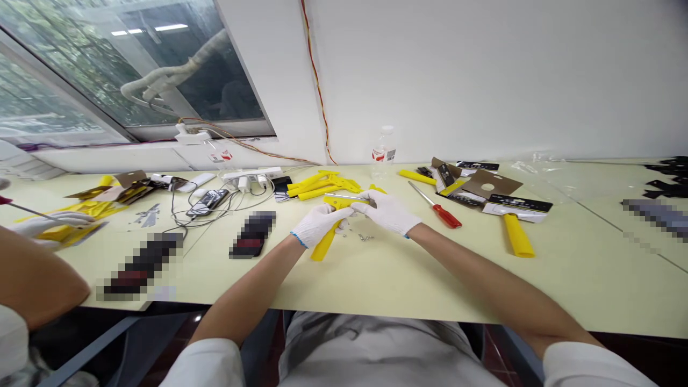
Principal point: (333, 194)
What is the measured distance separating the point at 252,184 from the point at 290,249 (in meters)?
0.42

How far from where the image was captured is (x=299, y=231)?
12.48 inches

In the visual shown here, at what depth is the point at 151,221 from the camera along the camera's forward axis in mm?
538

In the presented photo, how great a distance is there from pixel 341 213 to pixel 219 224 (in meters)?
0.38

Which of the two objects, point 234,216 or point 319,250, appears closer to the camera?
point 319,250

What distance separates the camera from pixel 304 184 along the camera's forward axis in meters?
0.56

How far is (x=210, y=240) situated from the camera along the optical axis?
0.44 metres

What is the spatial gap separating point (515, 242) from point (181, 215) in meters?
0.88

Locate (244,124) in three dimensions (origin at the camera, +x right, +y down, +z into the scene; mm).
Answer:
(-371, -388, 714)

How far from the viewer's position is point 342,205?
0.36 meters

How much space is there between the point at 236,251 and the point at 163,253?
0.22 m

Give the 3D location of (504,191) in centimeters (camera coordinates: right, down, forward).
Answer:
(50.1, -1.2, 50.2)

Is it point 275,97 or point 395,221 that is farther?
point 275,97

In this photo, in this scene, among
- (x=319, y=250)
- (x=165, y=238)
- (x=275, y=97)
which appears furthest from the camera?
(x=275, y=97)

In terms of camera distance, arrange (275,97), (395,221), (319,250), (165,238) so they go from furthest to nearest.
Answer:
(275,97) → (165,238) → (319,250) → (395,221)

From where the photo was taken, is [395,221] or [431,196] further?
[431,196]

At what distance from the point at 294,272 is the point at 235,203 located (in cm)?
35.2

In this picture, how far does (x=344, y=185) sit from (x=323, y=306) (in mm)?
411

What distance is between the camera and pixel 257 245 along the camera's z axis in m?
0.43

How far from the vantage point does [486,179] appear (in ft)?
1.75

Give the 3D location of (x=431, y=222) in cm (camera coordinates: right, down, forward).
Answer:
(25.3, 9.6, 44.0)

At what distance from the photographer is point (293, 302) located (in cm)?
32.9

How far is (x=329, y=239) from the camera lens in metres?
0.36
